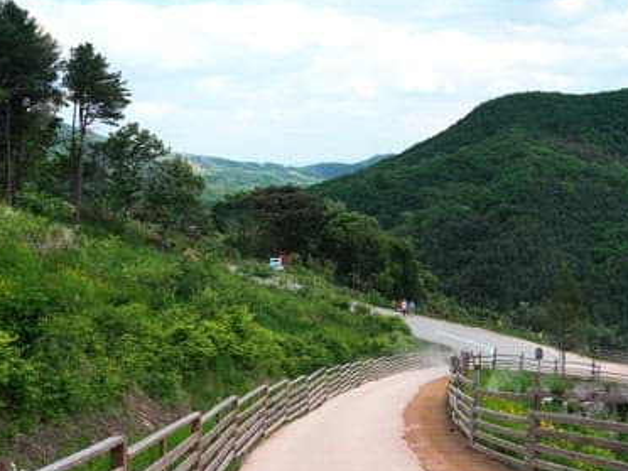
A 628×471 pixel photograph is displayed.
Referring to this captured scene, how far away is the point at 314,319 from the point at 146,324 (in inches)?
1205

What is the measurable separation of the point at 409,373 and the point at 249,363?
24.8 m

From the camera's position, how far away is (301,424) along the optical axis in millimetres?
21916

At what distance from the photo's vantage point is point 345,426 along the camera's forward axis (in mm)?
21235

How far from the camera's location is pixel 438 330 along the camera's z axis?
7619cm

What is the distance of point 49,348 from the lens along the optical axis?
12080 millimetres

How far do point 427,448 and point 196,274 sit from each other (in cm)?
1434

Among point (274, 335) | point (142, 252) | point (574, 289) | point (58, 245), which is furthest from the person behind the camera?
point (574, 289)

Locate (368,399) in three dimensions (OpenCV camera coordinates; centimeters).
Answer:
(180, 537, 3045)

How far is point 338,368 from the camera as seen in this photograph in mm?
34428

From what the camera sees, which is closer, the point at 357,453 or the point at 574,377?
the point at 357,453

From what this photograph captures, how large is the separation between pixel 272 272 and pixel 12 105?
22070 millimetres

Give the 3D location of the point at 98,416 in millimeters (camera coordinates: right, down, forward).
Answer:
(-2854, 2397, 12367)

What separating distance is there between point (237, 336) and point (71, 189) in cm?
5749

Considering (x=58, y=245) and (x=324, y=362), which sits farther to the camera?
(x=324, y=362)

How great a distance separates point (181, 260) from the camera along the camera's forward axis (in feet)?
107

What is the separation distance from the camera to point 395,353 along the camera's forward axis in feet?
170

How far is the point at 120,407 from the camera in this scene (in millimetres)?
13388

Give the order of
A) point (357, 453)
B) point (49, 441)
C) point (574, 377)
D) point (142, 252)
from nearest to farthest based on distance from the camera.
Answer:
point (49, 441)
point (357, 453)
point (142, 252)
point (574, 377)

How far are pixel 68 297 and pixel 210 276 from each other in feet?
51.5

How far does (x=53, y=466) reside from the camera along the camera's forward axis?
5.70 m

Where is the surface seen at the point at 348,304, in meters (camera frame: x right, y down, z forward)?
(2.33, 4.66, 62.61)

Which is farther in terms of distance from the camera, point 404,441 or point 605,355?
point 605,355
